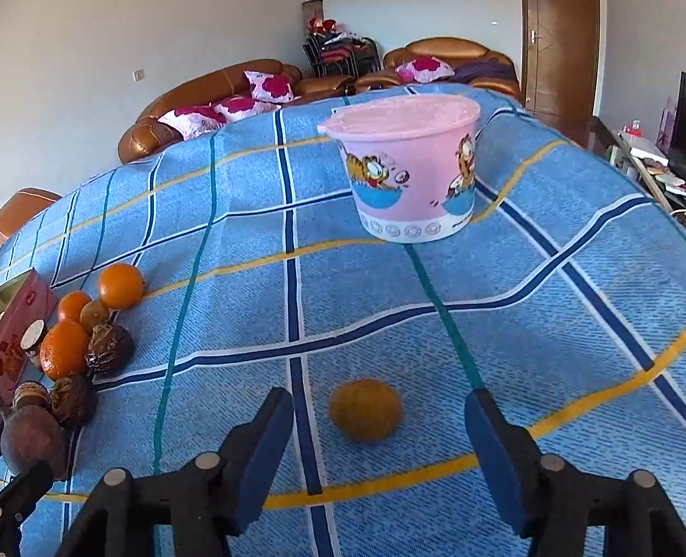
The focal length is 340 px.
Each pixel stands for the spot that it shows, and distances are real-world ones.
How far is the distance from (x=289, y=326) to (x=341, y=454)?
0.265 feet

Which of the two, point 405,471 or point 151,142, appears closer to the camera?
point 405,471

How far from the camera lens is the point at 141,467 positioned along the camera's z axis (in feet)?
0.411

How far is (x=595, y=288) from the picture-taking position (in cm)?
13.0

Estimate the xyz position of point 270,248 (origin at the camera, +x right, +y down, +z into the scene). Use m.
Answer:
(-0.053, -0.022, 0.240)

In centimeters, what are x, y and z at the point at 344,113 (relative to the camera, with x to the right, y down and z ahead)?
(-0.1, -11.8, 22.1)

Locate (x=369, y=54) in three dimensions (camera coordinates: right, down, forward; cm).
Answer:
(22.7, -258.2, 324.1)

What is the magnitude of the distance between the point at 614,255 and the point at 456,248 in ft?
0.334

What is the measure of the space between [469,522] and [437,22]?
13.668 feet

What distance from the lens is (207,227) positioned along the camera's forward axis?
0.953ft

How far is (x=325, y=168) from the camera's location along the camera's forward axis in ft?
1.006

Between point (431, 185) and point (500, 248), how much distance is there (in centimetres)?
5.8

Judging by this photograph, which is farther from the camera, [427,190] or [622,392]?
[427,190]

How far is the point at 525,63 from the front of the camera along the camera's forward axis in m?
2.772

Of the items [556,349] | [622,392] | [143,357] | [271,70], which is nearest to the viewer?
[622,392]

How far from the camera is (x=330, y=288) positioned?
20.2 centimetres

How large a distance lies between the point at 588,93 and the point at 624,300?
418.3cm

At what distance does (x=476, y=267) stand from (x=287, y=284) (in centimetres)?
11.7

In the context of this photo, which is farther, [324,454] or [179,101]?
[179,101]

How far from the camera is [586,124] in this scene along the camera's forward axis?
2.810m

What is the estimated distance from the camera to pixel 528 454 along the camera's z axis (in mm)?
66

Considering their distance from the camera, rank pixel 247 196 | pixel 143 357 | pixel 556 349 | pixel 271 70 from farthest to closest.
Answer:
pixel 271 70 → pixel 247 196 → pixel 143 357 → pixel 556 349

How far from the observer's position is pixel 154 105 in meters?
2.075
